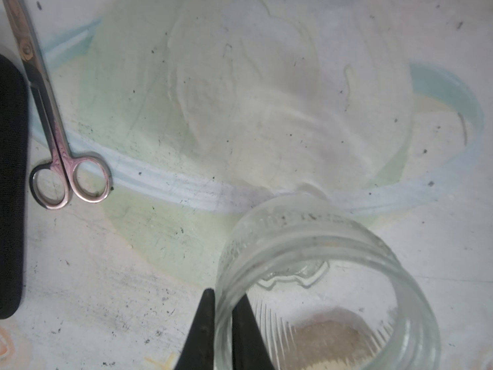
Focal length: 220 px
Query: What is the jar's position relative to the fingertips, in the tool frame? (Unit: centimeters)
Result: 8.3 cm to the right, 6.5 cm down, 3.6 cm forward.
